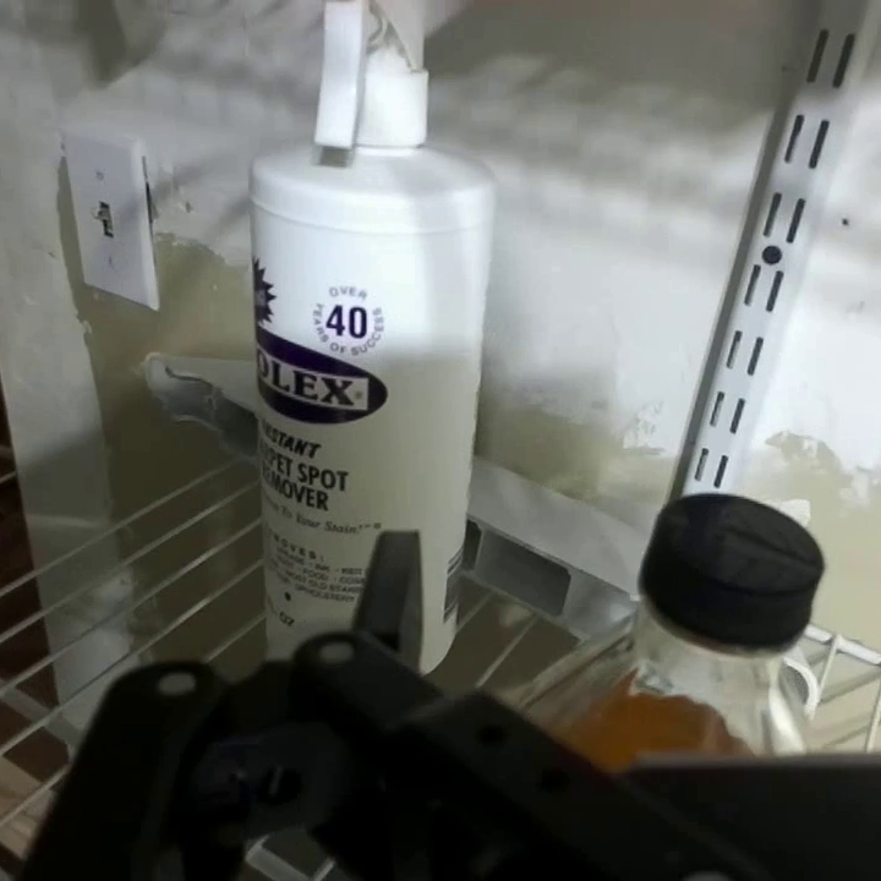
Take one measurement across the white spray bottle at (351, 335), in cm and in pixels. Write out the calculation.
Physical size ~ 7.4 cm
Edge pixels: (257, 335), (481, 335)
Size in pixels = 481 - 257 = 224 px
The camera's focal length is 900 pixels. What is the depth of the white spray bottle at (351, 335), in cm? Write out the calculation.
Depth = focal length * physical size / size in pixels = 900 * 7.4 / 224 = 29.7 cm
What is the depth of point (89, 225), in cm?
62.0
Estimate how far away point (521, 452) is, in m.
0.527
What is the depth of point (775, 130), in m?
0.381
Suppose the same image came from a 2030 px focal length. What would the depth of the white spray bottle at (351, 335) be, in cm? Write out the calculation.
Depth = focal length * physical size / size in pixels = 2030 * 7.4 / 224 = 67.1 cm
